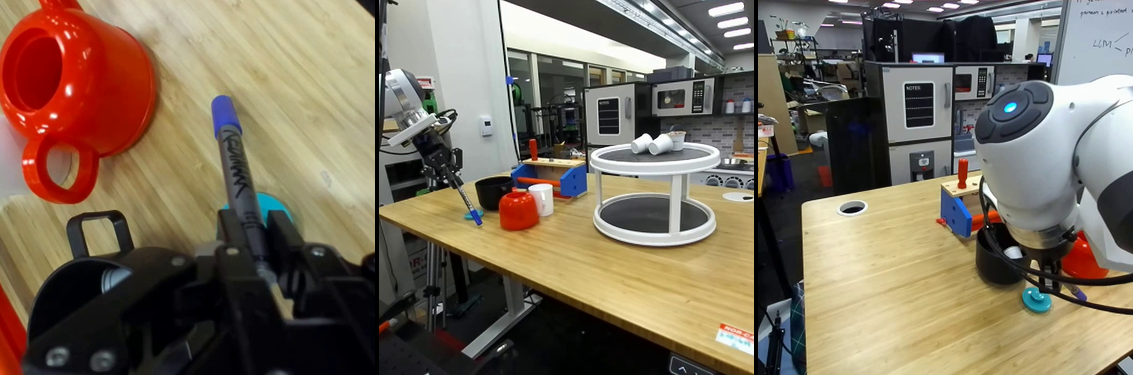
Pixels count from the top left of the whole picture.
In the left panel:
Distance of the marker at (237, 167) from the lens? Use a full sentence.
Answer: Relative to the camera, the marker at (237, 167) sits at a depth of 192 mm.
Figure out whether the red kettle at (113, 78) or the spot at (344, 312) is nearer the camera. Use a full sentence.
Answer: In this photo, of the spot at (344, 312) and the red kettle at (113, 78), the one closer to the camera is the spot at (344, 312).
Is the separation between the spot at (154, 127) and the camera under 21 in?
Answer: yep
